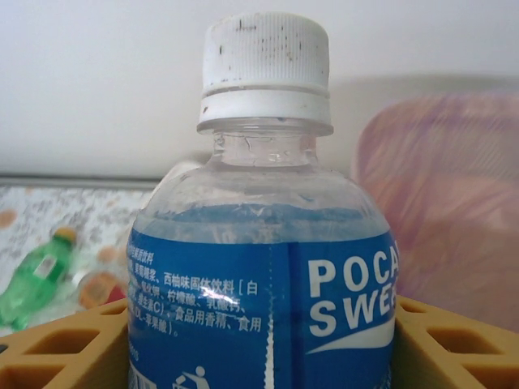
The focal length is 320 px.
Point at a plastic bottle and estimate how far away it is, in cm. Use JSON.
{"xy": [263, 257], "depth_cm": 5.8}
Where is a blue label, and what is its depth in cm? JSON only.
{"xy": [284, 315], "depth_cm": 5.6}
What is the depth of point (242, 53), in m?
0.07
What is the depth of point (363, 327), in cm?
6.2
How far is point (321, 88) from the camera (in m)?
0.08
